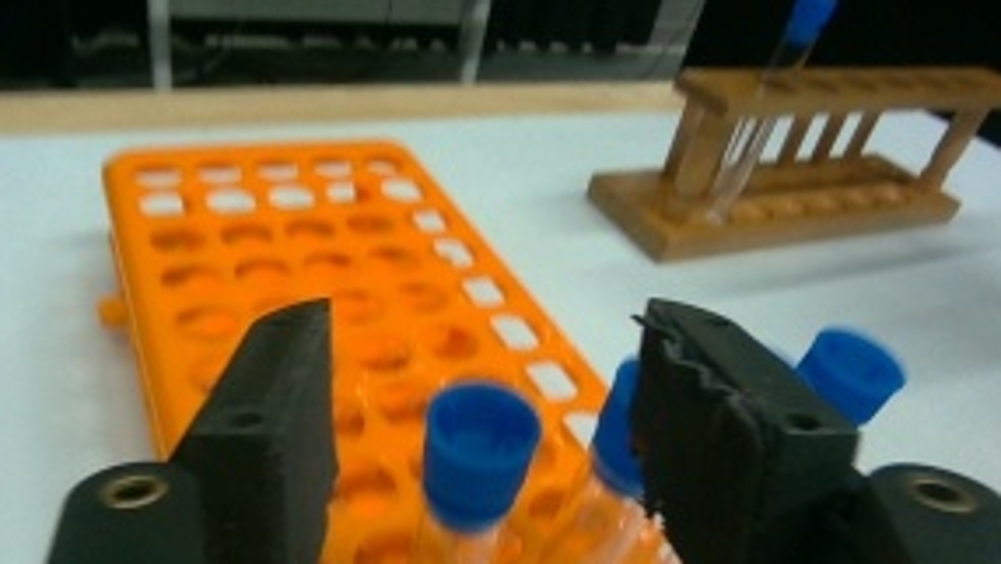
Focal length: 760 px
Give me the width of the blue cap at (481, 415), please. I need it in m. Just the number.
0.015
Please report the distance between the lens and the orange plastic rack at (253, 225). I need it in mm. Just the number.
264
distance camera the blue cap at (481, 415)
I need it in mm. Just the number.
111
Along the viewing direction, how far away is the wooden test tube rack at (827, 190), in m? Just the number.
0.449
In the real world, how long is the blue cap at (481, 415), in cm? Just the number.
2.2
